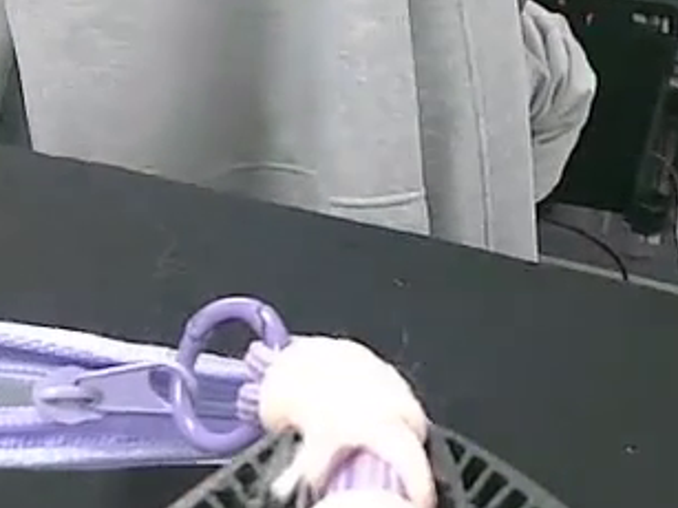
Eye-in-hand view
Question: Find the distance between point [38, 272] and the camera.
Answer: 427 mm.

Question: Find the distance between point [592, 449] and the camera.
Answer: 360 mm.

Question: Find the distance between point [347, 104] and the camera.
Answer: 655 mm.

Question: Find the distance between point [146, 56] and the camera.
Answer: 668 mm.

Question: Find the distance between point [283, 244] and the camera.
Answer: 447 mm.

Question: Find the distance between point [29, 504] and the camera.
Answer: 342 mm.

